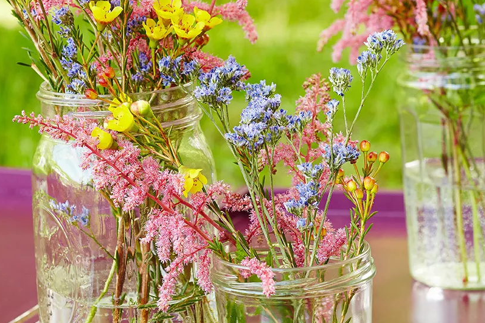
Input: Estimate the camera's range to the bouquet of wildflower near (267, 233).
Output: 66.4 cm
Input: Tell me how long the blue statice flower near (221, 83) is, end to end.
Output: 2.6 cm
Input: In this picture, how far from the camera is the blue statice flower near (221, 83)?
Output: 65.1 cm
